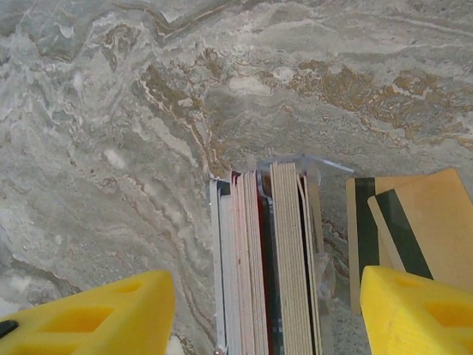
how far is the stacks seen at (x=267, y=260) in front of gripper along the direction its pointing
(in millimetres)
=> 35 mm.
Are the gripper and the stacks seen at (x=267, y=260) aligned to within 50 mm?
=> Yes.
